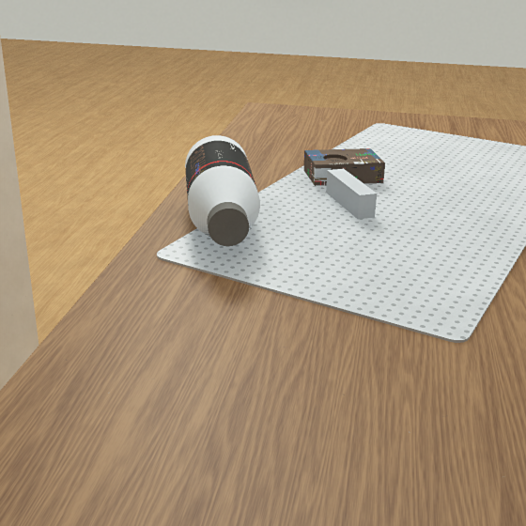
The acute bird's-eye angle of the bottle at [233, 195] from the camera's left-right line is 83°.
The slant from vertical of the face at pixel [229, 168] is 80°.
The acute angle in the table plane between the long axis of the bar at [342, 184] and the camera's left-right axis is 71°.
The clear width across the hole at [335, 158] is 2 cm.
